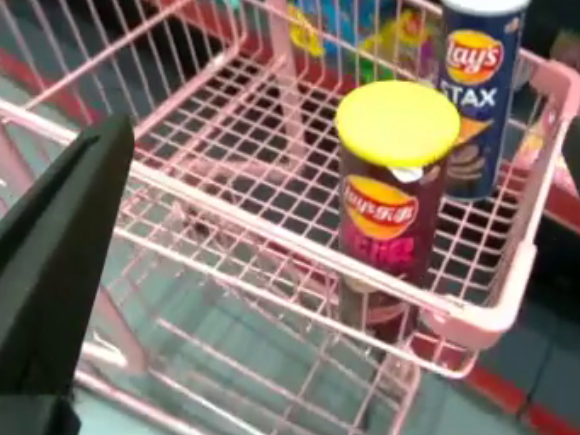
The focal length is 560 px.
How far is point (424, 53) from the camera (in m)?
0.87
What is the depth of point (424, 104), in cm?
32.6
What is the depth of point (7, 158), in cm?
41.7
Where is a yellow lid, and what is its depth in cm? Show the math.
Position in the image: (397, 123)
Opposite edges: (344, 97), (449, 149)
Apparent size = √((449 − 344)² + (149 − 97)²) = 117 px
Actual size ≈ 7.0 cm
Depth = focal length × actual size ÷ apparent size = 560 × 7.0 ÷ 117 = 33.5 cm
